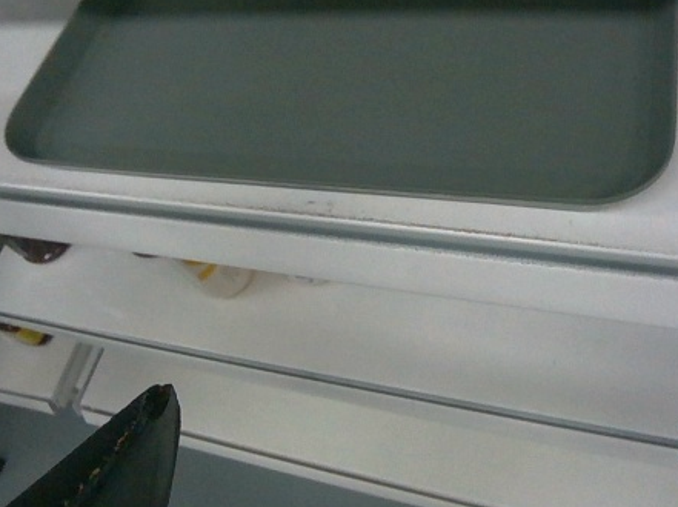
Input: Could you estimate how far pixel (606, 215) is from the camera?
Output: I'd say 251 millimetres.
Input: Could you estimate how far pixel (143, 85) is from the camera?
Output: I'd say 376 millimetres.
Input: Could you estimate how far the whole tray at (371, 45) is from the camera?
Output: I'd say 340 millimetres.
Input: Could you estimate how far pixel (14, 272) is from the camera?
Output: I'd say 739 millimetres.
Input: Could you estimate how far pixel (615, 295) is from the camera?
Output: I'd say 250 millimetres.
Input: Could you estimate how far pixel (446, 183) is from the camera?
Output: I'd say 278 millimetres.
